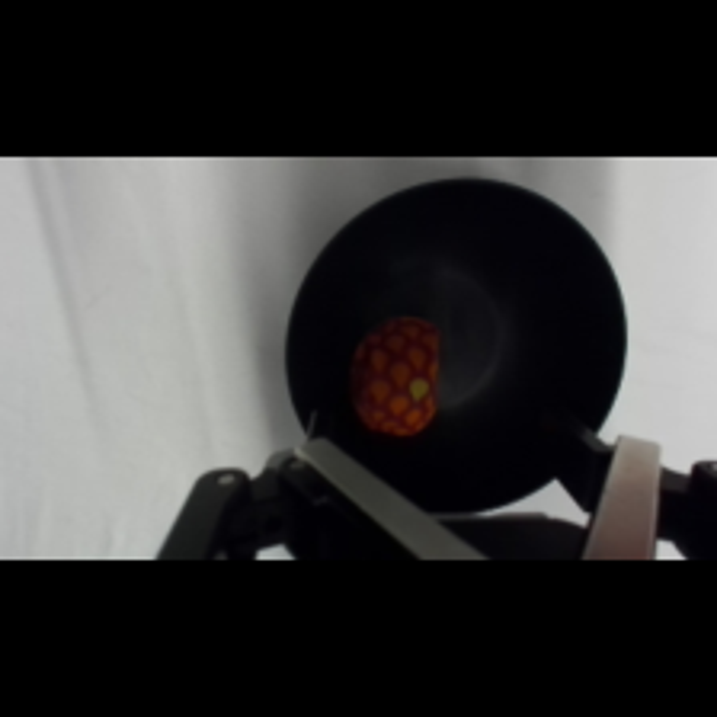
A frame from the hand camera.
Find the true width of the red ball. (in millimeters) Probably around 52 millimetres.
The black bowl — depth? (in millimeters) About 252 millimetres from the camera.
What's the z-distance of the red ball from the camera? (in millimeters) Approximately 237 millimetres.
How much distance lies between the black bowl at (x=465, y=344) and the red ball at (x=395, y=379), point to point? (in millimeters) Around 54 millimetres, point to point.
